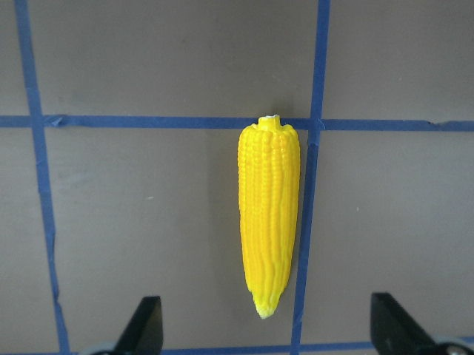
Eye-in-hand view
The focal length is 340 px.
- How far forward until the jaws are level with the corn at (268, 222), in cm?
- 11.4 cm
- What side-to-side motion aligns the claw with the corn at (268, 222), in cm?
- Right by 1.1 cm
